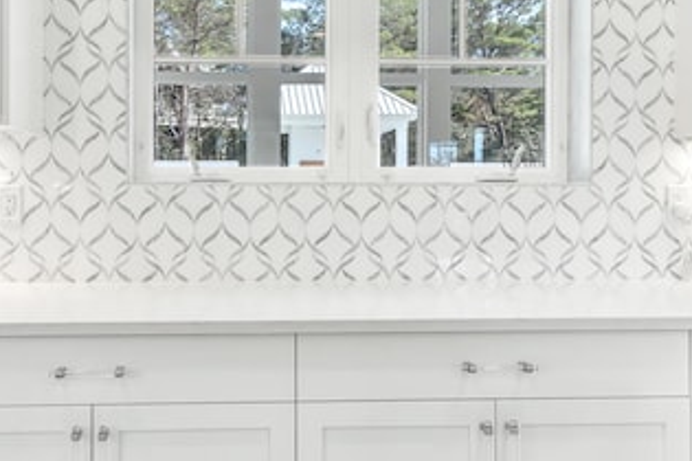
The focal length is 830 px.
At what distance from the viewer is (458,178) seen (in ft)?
8.71

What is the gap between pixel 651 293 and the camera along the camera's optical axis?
7.71ft

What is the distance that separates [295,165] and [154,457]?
1082 mm

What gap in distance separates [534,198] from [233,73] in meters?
1.00

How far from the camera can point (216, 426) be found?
1831mm

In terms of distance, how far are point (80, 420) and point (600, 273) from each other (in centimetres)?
162

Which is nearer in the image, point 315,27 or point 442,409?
point 442,409

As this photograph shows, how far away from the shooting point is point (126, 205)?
241 centimetres

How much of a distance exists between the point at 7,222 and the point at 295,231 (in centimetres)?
85

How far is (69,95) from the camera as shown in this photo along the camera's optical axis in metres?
2.37

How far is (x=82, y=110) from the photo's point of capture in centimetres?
237

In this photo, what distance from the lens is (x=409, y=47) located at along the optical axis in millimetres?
2645

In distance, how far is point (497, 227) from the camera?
8.48 feet

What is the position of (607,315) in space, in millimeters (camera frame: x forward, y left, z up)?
(1960, -584, -190)

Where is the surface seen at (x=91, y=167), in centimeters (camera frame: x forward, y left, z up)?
(239, 75, 19)

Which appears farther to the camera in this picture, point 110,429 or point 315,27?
point 315,27

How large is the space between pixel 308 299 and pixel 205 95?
80 centimetres

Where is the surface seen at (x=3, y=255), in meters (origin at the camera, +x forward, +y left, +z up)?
(2.35, 1.01, -0.07)

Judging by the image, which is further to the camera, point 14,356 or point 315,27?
point 315,27

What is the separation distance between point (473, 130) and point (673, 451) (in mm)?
1129

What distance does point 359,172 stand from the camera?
2.60 m
